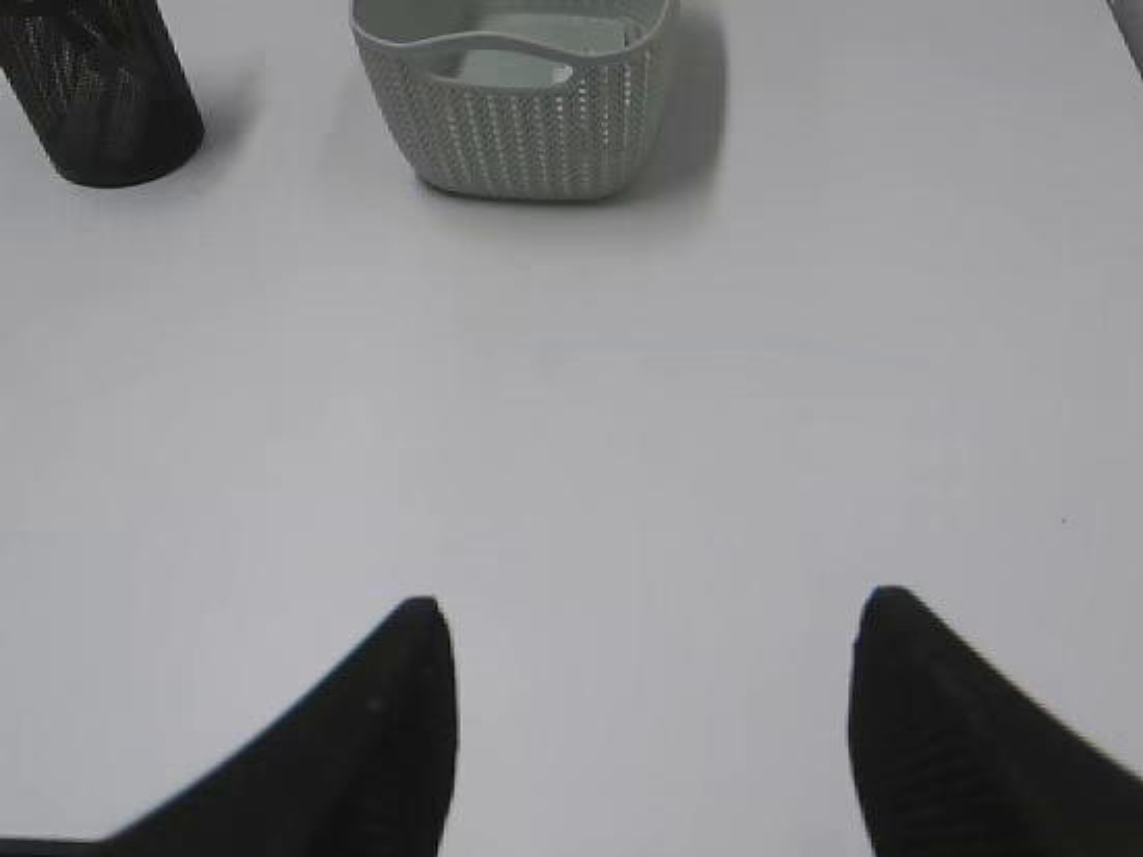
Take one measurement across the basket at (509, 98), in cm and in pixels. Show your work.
True span ≈ 13.5 cm
Opposite edges: (378, 100), (664, 100)
Span in pixels = 664 - 378 = 286 px
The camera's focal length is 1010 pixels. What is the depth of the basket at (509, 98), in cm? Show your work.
Depth = focal length · true span / span in pixels = 1010 · 13.5 / 286 = 47.7 cm
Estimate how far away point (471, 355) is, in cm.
44.9
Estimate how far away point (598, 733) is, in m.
0.343
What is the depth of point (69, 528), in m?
0.392
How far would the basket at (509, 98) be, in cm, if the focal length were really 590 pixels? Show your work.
Depth = focal length · true span / span in pixels = 590 · 13.5 / 286 = 27.8 cm
